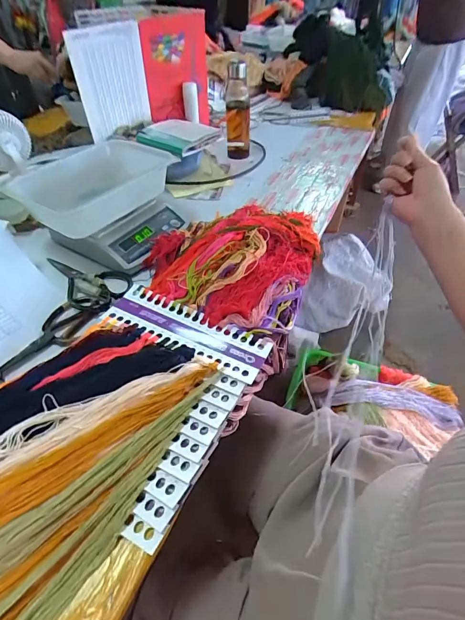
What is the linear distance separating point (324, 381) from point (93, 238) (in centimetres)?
72.1

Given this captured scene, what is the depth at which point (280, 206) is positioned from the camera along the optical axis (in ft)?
2.75

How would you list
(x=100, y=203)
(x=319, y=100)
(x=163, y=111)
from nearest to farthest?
(x=100, y=203) < (x=163, y=111) < (x=319, y=100)

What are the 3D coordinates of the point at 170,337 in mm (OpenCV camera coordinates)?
(-87, 39, 504)

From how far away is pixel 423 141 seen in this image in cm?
213.1

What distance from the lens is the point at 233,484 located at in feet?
2.60

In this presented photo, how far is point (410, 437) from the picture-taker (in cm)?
91.0

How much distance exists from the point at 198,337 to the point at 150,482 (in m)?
0.20

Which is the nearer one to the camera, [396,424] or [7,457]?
[7,457]

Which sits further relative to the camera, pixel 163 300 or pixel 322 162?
pixel 322 162

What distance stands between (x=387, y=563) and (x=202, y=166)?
2.935ft

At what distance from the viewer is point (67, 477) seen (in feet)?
1.22

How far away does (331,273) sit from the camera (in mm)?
1142

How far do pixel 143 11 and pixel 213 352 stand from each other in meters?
1.13

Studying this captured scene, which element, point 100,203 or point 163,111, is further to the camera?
point 163,111

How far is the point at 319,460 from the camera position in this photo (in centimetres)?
48.7

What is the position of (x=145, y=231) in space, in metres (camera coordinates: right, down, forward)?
(-0.171, -0.154, 0.699)

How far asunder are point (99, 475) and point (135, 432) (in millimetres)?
55

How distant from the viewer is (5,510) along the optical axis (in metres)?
0.35

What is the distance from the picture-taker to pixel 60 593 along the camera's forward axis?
1.101 ft

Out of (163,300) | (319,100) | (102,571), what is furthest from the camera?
(319,100)

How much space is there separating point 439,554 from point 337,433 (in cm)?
28.7

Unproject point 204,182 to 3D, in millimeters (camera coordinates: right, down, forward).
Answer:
(-72, -328, 920)
